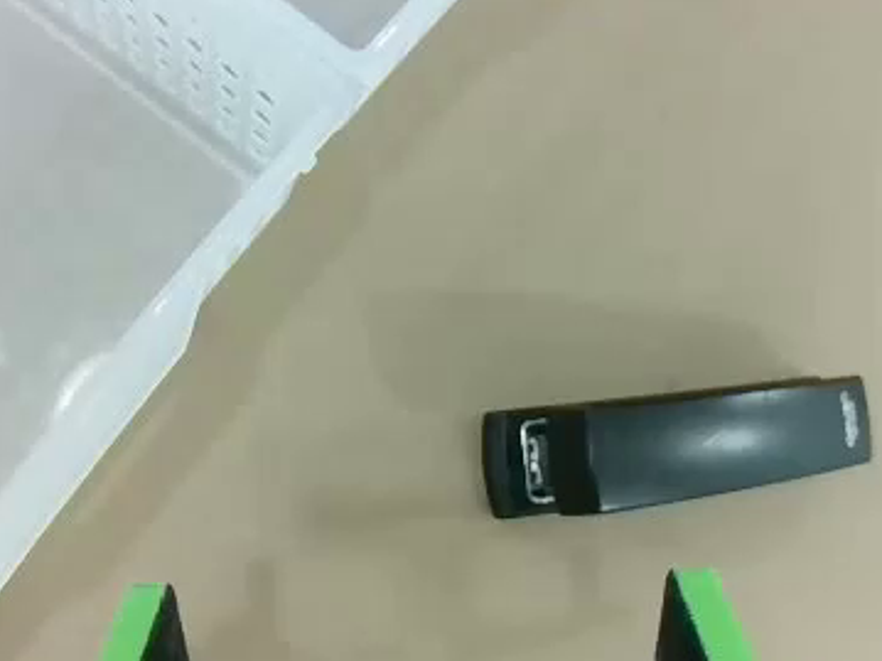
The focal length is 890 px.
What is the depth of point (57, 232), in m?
0.25
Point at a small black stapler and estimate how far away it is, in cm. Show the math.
Position in the image: (679, 445)
Opposite edges: (670, 394), (682, 499)
Size in pixels = sqrt((682 - 670)**2 + (499 - 394)**2) = 106 px
Physical size ~ 2.7 cm
Depth = focal length * physical size / size in pixels = 890 * 2.7 / 106 = 22.7 cm
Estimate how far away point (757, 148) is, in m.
0.30
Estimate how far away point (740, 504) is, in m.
0.28
